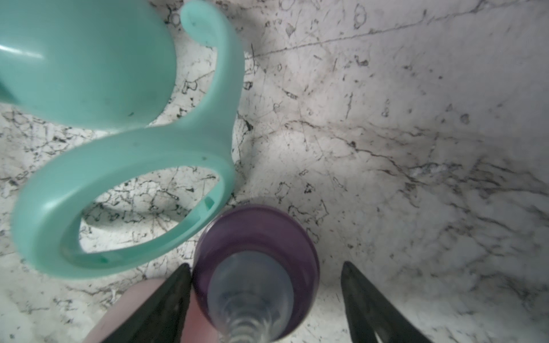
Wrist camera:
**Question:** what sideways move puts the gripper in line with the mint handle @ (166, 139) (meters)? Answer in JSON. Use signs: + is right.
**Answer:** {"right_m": -0.030}

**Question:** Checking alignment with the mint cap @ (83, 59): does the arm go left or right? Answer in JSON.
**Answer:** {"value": "left"}

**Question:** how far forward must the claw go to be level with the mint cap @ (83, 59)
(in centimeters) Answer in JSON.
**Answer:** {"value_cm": 1.0}

